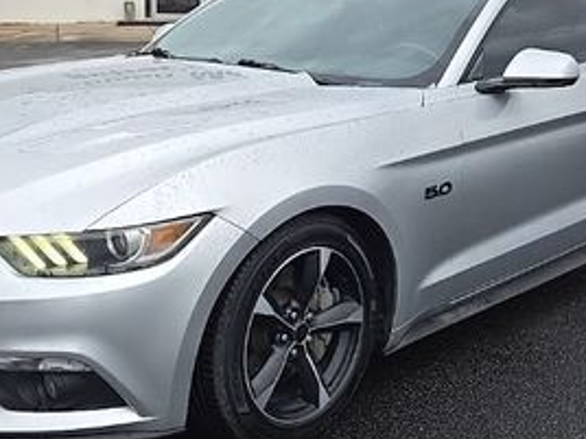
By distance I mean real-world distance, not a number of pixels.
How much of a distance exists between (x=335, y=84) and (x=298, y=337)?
97cm

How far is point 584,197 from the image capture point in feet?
13.3

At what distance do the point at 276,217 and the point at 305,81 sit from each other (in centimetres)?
85

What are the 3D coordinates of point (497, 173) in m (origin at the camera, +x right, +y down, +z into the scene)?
(0.74, -0.16, 3.47)

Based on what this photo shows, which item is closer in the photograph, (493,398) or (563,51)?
(493,398)

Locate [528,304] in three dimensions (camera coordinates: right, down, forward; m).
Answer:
(1.07, 0.39, 4.34)

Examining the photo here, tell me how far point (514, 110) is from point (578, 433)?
3.89ft

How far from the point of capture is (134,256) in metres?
2.42

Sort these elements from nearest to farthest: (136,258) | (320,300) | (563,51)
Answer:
1. (136,258)
2. (320,300)
3. (563,51)

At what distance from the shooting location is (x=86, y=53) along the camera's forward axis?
14404 millimetres

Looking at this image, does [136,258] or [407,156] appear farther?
[407,156]

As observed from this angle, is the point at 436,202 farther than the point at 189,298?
Yes

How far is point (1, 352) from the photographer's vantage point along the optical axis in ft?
7.70

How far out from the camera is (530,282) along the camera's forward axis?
12.6 feet

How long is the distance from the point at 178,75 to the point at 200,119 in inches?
29.8

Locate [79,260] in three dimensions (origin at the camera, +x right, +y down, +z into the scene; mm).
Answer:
(-540, 105, 2377)

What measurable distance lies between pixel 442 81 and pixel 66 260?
1.59 meters

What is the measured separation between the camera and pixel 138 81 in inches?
138

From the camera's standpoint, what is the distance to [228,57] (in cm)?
386

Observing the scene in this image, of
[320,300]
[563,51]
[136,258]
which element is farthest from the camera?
[563,51]

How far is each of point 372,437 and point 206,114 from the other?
1180mm

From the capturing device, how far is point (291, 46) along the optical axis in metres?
3.78

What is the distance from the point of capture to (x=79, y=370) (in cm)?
239
